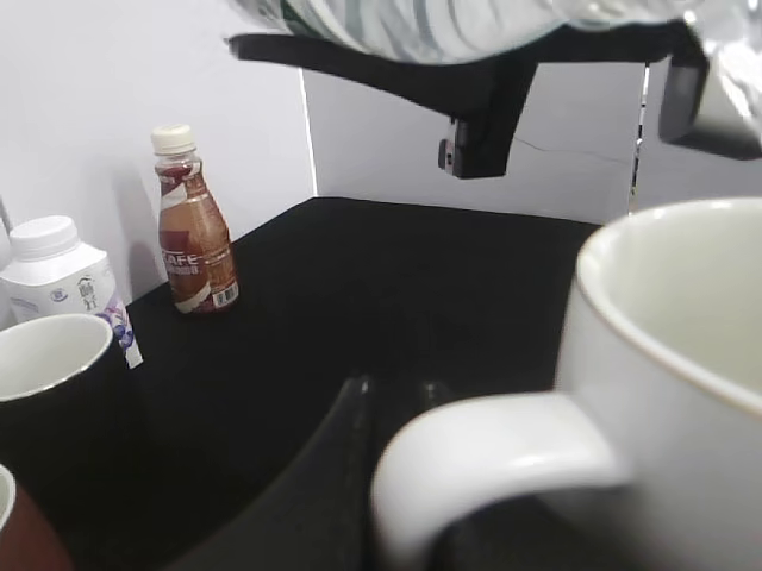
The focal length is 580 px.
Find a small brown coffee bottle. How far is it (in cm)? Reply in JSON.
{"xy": [193, 227], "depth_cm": 49.5}
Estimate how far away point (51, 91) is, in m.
0.466
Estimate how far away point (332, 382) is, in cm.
41.7
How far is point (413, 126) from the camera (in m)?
0.733
